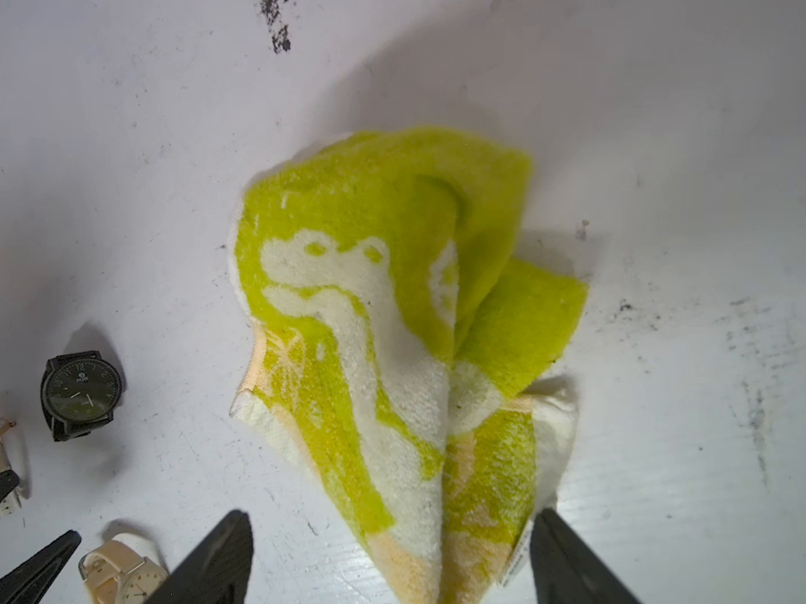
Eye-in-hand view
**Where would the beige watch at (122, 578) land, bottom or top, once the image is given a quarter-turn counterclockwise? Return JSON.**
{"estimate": "bottom"}

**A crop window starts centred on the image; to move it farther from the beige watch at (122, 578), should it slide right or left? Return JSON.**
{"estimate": "right"}

